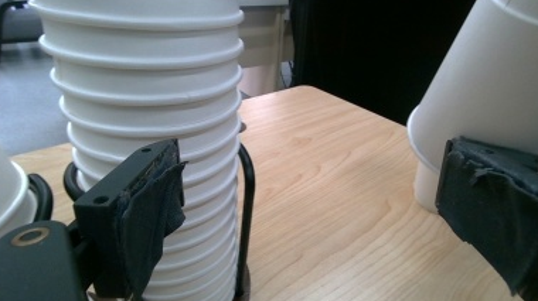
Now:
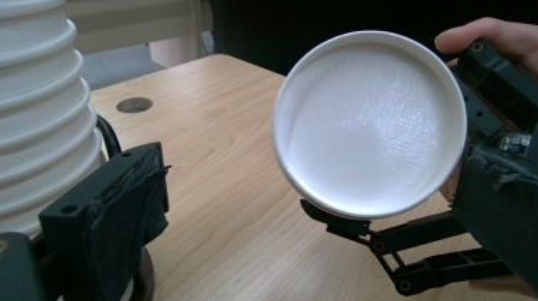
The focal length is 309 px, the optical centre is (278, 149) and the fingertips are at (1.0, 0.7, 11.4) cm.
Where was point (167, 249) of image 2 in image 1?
[261, 262]
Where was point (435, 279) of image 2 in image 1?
out of view
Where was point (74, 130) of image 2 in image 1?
[221, 156]
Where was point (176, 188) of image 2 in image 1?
[267, 208]
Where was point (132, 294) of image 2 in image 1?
[233, 299]
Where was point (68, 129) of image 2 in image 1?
[218, 154]
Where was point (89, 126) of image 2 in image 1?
[233, 153]
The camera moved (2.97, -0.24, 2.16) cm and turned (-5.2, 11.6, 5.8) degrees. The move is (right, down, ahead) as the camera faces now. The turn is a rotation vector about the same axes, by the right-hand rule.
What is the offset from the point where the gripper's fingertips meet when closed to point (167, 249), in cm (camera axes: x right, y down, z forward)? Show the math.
Same point in image 1: (261, 262)
Lens distortion: small
With the camera's turn undone = (261, 262) rotated by (5.2, -11.6, -5.8) degrees = (208, 238)
Disparity in x = 208 - 167 = 41 px
Pixels from centre = 208 - 278 = -70 px
Depth = (focal length × move right - pixels from centre × move ahead) / disparity = (309 × 2.97 - (-70) × 2.16) / 41 = (917.73 - (-151.2)) / 41 = 1068.93 / 41 = 26.1 cm
Right of the camera = (x - centre x) × depth / focal length = (167 - 278) × 26.1 / 309 = -9.4 cm
Down from the camera = (y - centre y) × depth / focal length = (249 - 149) × 26.1 / 309 = 8.4 cm
From the fingertips = (right, down, depth) - fingertips = (-9.4, 8.4, 26.1) - (1.0, 0.7, 11.4) = (-10.4, 7.7, 14.7) cm
Between the fingers? no
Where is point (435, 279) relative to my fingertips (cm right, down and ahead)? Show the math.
Same point in image 1: out of view, so can't triangulate
Estimated depth ≈ 15.0 cm
Right of the camera = (x - centre x) × depth / focal length = (435 - 278) × 15.0 / 309 = 7.6 cm
Down from the camera = (y - centre y) × depth / focal length = (279 - 149) × 15.0 / 309 = 6.3 cm
From the fingertips = (right, down, depth) - fingertips = (7.6, 6.3, 15.0) - (1.0, 0.7, 11.4) = (6.6, 5.6, 3.6) cm
Between the fingers? no
